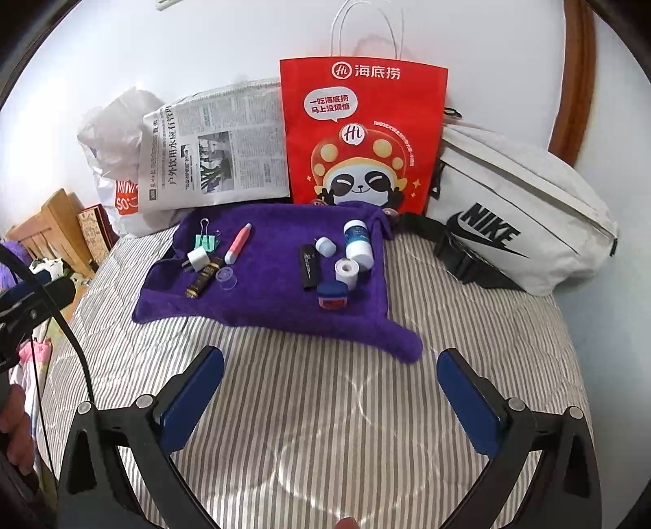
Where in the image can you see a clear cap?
(226,280)

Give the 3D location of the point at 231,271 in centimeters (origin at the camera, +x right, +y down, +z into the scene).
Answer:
(-13.5, -0.8, 32.5)

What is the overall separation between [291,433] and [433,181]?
1.299 feet

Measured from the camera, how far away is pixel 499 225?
0.968 ft

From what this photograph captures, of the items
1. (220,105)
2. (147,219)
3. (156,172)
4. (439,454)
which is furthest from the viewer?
(147,219)

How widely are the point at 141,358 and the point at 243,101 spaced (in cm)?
39.2

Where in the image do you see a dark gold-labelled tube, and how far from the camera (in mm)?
[202,280], 324 mm

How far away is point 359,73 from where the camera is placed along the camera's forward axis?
0.250 meters

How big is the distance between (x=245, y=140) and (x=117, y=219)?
1.057ft

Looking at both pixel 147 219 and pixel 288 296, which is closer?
pixel 288 296

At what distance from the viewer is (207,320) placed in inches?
11.73

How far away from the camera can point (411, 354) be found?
0.823 feet

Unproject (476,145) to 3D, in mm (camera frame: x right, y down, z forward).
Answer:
(203, -184, 271)

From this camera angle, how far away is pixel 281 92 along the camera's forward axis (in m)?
0.275

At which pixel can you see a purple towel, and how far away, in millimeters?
(276, 293), 320 millimeters

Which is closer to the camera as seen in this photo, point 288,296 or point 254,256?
point 288,296

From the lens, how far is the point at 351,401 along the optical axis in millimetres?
232

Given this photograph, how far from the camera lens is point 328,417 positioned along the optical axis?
0.221 metres

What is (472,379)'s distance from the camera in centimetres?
7.7

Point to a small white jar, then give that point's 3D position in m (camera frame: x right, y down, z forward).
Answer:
[325,245], at (-0.007, -0.045, 0.350)

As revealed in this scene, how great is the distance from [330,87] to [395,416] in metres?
0.402

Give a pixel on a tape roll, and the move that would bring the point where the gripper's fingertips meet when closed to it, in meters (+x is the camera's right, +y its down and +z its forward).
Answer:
(346, 271), offset (0.018, -0.043, 0.175)

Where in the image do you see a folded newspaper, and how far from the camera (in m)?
(215, 150), 0.344 m
